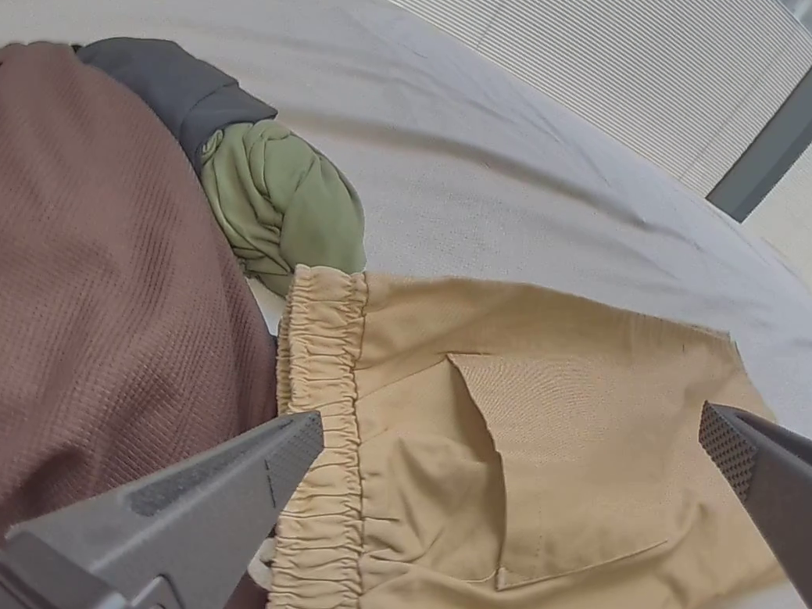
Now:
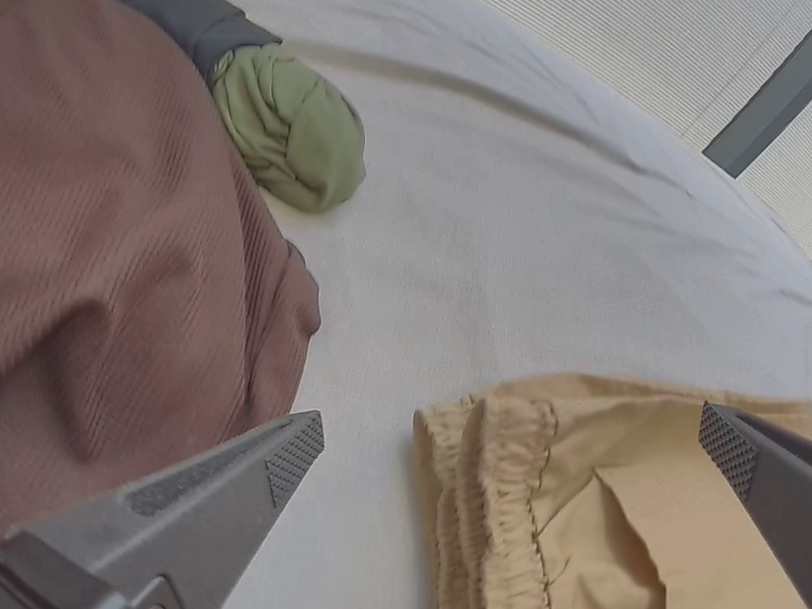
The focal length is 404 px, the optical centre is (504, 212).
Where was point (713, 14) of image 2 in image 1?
[711, 59]
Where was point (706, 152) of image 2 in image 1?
[710, 197]
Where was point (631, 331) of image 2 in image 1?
hidden
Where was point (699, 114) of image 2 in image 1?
[701, 158]
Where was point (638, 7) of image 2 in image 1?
[637, 55]
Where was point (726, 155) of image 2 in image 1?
[731, 200]
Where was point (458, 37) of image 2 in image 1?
[459, 96]
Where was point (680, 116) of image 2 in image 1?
[682, 162]
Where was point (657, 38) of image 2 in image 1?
[657, 86]
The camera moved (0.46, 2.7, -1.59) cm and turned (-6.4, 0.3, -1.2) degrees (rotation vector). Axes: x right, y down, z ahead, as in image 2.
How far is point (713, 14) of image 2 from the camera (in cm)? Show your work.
In image 1: (711, 59)
Lens distortion: too large to triangulate
Depth ≈ 112.5 cm
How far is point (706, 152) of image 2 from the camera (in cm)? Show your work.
In image 1: (710, 197)
Lens distortion: too large to triangulate
Depth ≈ 139.1 cm
